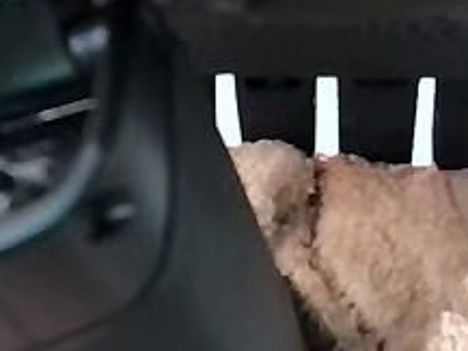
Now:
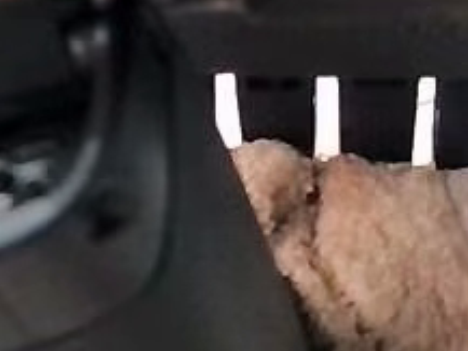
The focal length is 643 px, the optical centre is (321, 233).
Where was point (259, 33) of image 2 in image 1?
on the gripper
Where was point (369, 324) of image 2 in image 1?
moved
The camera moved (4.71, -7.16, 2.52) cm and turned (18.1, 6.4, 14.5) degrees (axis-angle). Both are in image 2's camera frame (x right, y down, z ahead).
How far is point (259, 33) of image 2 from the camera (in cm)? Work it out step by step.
Same point in image 1: it moves with the camera, so can't triangulate
Depth by eye ~ 6.2 cm
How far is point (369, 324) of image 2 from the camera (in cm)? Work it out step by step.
Same point in image 1: it moved, so can't triangulate
Depth by eye ~ 9.8 cm
